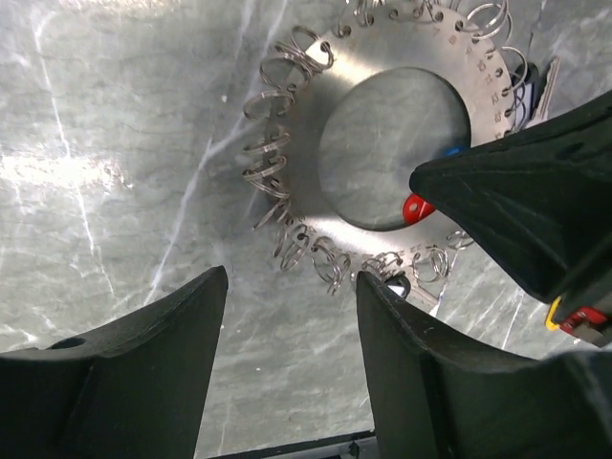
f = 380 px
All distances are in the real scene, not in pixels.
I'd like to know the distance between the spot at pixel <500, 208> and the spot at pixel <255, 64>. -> 12.0 centimeters
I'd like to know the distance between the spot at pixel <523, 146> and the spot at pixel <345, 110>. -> 8.1 centimeters
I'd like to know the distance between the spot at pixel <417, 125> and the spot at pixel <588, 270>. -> 10.6 centimeters
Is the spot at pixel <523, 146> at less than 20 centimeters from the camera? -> yes
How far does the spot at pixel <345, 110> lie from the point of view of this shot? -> 18.2 centimeters
